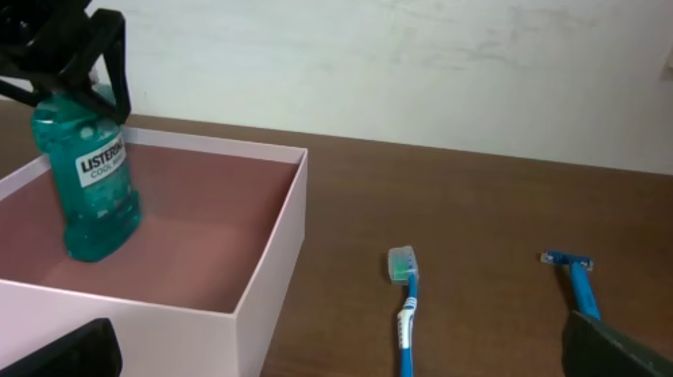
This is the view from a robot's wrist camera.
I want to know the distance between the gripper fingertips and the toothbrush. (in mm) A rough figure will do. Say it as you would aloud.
two hundred eighty-eight millimetres
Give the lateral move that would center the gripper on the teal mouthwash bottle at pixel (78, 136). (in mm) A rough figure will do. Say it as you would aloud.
one hundred seventy-nine millimetres to the left
